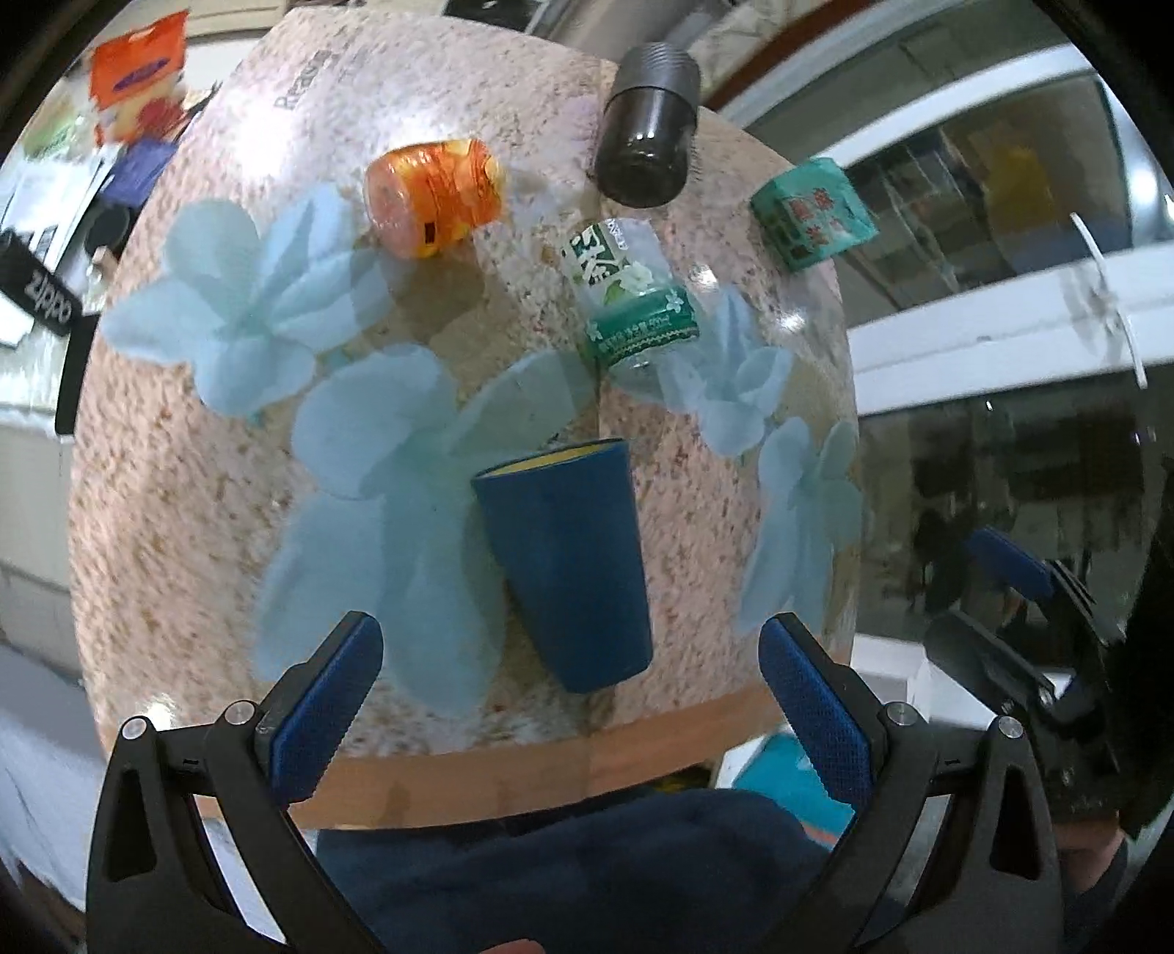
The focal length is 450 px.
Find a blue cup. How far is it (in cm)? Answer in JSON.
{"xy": [560, 511], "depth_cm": 18.3}
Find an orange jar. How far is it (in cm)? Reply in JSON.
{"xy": [425, 194], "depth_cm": 16.9}
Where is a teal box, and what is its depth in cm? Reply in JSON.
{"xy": [808, 210], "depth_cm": 31.1}
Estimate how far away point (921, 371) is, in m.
0.592
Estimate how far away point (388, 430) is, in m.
0.218
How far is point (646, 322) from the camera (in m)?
0.222
